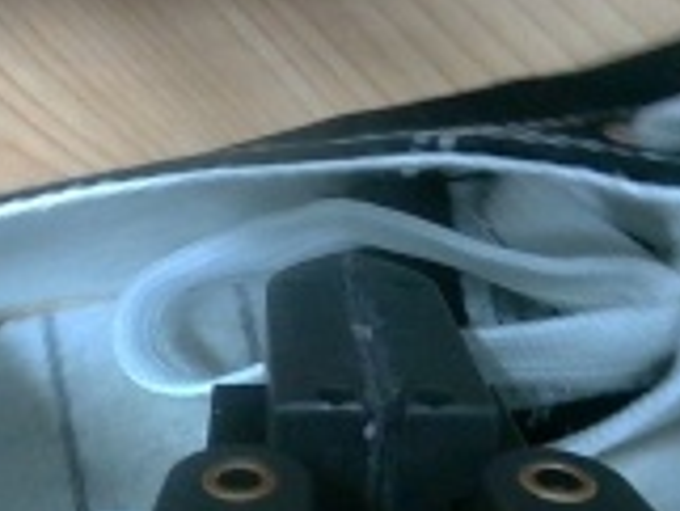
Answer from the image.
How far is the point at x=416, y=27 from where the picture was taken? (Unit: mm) Around 176 mm.
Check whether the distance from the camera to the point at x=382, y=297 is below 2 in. nope
